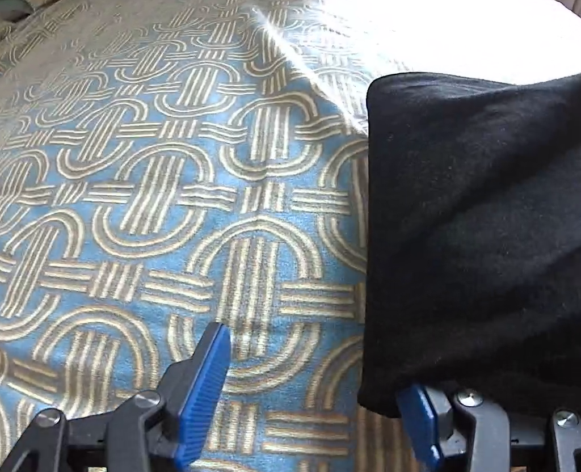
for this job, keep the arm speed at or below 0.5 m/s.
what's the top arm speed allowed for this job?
the top arm speed allowed is 0.5 m/s.
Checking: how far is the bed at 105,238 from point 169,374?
Approximately 94 millimeters.
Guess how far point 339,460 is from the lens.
Approximately 98 millimeters.
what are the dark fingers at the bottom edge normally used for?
grabbing and holding things
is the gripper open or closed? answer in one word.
open
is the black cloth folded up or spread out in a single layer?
the black cloth looks folded up.
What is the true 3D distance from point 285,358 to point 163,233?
Approximately 81 millimeters.
